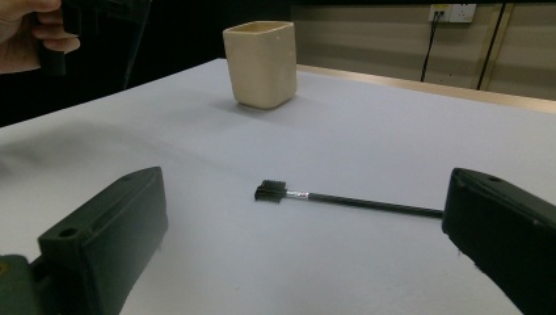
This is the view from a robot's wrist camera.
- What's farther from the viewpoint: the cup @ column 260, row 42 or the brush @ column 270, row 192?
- The cup
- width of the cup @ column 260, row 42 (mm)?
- About 98 millimeters
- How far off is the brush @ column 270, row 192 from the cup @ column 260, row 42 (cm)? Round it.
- About 21 centimeters
